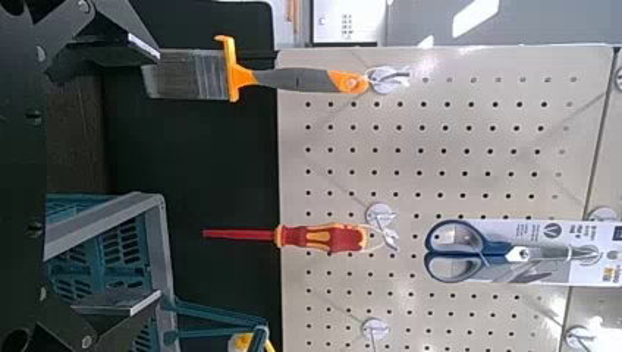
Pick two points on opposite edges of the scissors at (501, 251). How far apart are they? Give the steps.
True size ~ 16.9 cm
Endpoints: (429, 251), (596, 251)
Size in the image = 596 - 429 = 167 px
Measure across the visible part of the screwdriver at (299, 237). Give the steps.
True size ~ 16.6 cm
Endpoints: (220, 237), (367, 237)
Size in the image = 367 - 220 = 147 px
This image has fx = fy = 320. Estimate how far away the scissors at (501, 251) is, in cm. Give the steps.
Distance from the camera = focal length * true size / size in the image = 320 * 16.9 / 167 = 32.4 cm
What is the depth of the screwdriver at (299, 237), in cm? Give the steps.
Distance from the camera = focal length * true size / size in the image = 320 * 16.6 / 147 = 36.1 cm
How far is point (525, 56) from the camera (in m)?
0.38
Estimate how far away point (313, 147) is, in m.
0.42
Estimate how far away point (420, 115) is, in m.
0.40
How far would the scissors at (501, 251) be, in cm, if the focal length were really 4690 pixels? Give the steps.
Distance from the camera = focal length * true size / size in the image = 4690 * 16.9 / 167 = 474.6 cm
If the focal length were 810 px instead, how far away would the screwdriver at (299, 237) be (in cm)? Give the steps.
Distance from the camera = focal length * true size / size in the image = 810 * 16.6 / 147 = 91.5 cm
